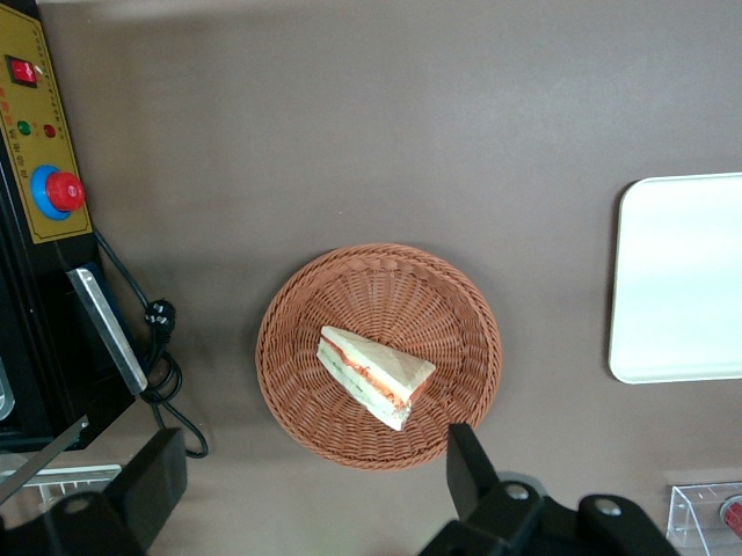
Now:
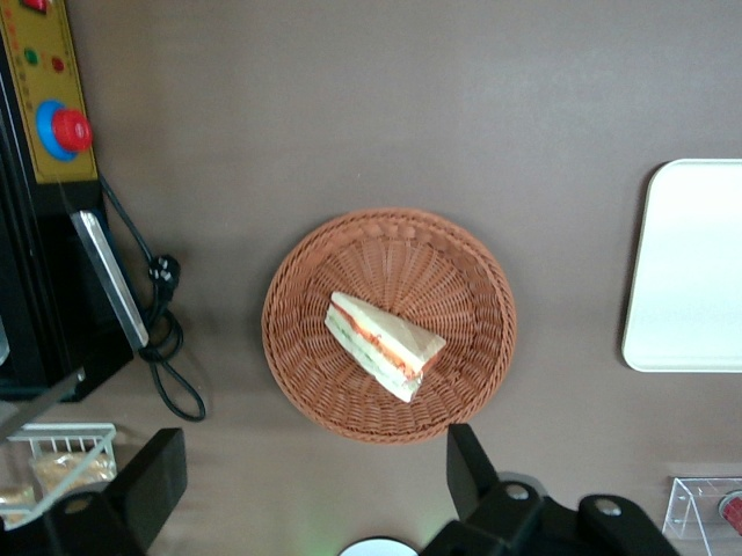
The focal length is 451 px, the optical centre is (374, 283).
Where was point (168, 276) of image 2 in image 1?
[164, 320]
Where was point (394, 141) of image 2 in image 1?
[372, 179]
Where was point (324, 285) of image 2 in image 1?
[314, 319]
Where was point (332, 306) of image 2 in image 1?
[322, 339]
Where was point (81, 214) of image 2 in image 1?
[77, 271]
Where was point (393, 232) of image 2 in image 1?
[376, 265]
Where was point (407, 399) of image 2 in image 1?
[397, 427]
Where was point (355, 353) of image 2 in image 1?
[346, 385]
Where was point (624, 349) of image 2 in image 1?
[611, 363]
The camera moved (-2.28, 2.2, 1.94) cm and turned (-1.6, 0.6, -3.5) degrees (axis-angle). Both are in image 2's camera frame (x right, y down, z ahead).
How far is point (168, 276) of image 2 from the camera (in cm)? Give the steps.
In image 1: (164, 320)
Lens distortion: small
Corrected for the turn = (164, 320) rotated by (1.6, -0.6, 3.5) degrees = (157, 294)
Shift in y = 294 - 276 = 18 px
Pixels from centre = 294 - 283 = 11 px
Depth = (focal length * move down - pixels from centre * move ahead) / shift = (451 * 2.2 - 11 * 1.94) / 18 = (992.2 - 21.34) / 18 = 970.86 / 18 = 53.9 cm
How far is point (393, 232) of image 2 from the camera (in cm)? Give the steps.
In image 1: (376, 265)
Lens distortion: small
Corrected for the turn = (376, 265) rotated by (1.6, -0.6, 3.5) degrees = (373, 252)
Shift in x = 373 - 393 = -20 px
Pixels from centre = 373 - 374 = -1 px
Depth = (focal length * move right - pixels from centre * move ahead) / shift = (451 * (-2.28) - (-1) * 1.94) / (-20) = (-1028.28 - (-1.94)) / (-20) = -1026.34 / (-20) = 51.3 cm
